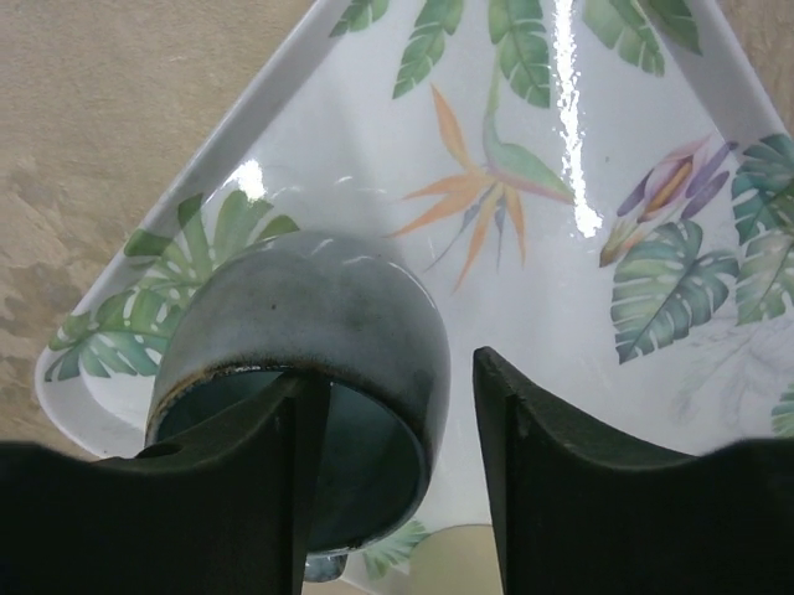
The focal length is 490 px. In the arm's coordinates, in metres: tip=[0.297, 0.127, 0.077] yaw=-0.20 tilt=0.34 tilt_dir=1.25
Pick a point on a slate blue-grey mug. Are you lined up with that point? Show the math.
Slate blue-grey mug: pixel (307, 300)
Going straight down, the gripper lands at: (401, 355)
Gap right in the picture ≈ -0.025 m
Gap up in the picture ≈ 0.023 m
Picture right, in the arm's axes = (cos(yaw), sin(yaw)) = (cos(-0.20), sin(-0.20)) = (0.980, -0.199)
Picture up, in the arm's axes = (-sin(yaw), cos(yaw)) = (0.199, 0.980)
Move = gap right × picture right + gap up × picture up = -0.025 × (0.980, -0.199) + 0.023 × (0.199, 0.980) = (-0.020, 0.028) m
New position = tip + move = (0.297, 0.127) + (-0.020, 0.028) = (0.277, 0.155) m
Distance to move = √((-0.020)² + 0.028²) = 0.034 m
Lined up (within 0.02 m)? 0.034 ≥ 0.02, so no
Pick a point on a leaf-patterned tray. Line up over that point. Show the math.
Leaf-patterned tray: pixel (575, 164)
Going straight down, the gripper lands at: (401, 355)
Gap right in the picture ≈ 0.067 m
Gap up in the picture ≈ 0.041 m
Picture right, in the arm's axes = (cos(yaw), sin(yaw)) = (cos(-0.20), sin(-0.20)) = (0.980, -0.199)
Picture up, in the arm's axes = (-sin(yaw), cos(yaw)) = (0.199, 0.980)
Move = gap right × picture right + gap up × picture up = 0.067 × (0.980, -0.199) + 0.041 × (0.199, 0.980) = (0.074, 0.027) m
New position = tip + move = (0.297, 0.127) + (0.074, 0.027) = (0.371, 0.154) m
Distance to move = √(0.074² + 0.027²) = 0.079 m
Lined up before the move (within 0.02 m)? 0.079 ≥ 0.02, so no
